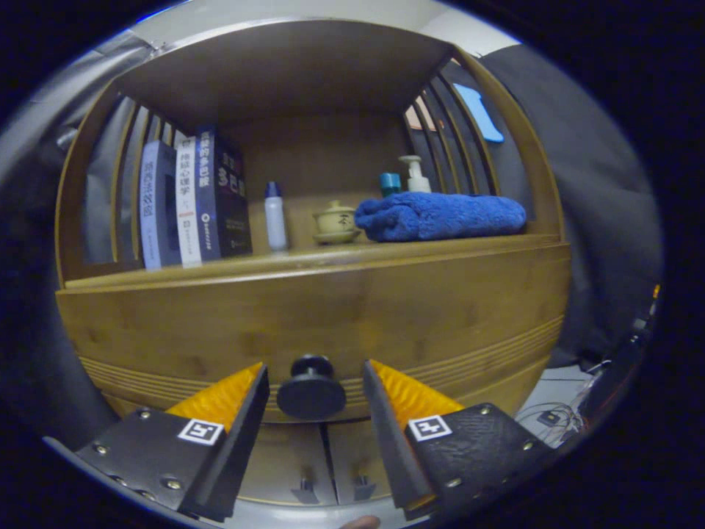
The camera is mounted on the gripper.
The drawer located at (312,316) and the surface at (338,162) differ in depth, and the closer of them is the drawer located at (312,316).
Relative to the camera, the plush folded blue towel located at (440,215) sits at a depth of 8.0 inches.
Seen from the camera, the countertop located at (312,258) lies at a depth of 5.8 inches.
Measured from the camera, the closer of the surface at (208,260) and the surface at (381,358) is the surface at (381,358).
In the real scene, the drawer located at (312,316) and the countertop located at (312,258) are separated by 1.6 inches, point to point.
The z-distance from the camera to the surface at (244,355) is 5.3 inches.
The surface at (471,372) sits 6.5 inches from the camera.
